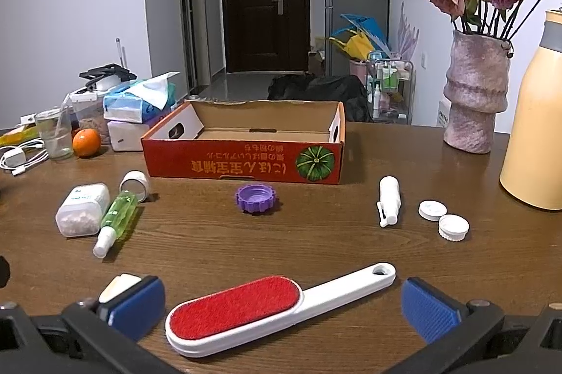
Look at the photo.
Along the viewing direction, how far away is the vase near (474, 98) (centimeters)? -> 62.1 centimeters
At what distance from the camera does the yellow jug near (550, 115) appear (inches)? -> 17.1 inches
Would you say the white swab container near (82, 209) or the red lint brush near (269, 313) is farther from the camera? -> the white swab container
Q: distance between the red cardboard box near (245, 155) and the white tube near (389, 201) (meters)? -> 0.232 meters
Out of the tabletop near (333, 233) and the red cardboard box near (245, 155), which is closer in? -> the tabletop
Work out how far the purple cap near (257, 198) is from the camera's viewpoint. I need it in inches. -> 20.2 inches
